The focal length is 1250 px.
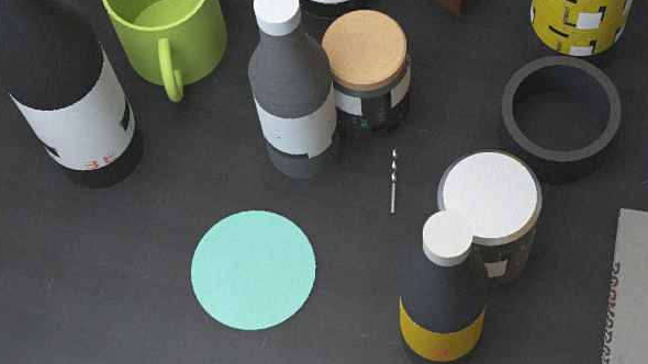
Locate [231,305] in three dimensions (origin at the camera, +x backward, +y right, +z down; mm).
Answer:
(-984, -73, 97)

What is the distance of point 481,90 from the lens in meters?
1.046

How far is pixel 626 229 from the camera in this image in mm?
978

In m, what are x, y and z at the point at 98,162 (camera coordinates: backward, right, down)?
(-0.989, -0.180, -0.015)

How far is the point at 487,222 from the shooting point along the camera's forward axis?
885 mm

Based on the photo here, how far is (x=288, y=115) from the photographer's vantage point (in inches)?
36.00

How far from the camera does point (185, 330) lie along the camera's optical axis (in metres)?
0.983

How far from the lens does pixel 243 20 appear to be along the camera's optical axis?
1087 millimetres

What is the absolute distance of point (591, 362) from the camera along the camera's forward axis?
0.953m

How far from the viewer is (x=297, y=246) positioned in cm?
99.9

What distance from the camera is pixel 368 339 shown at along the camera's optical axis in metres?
0.971
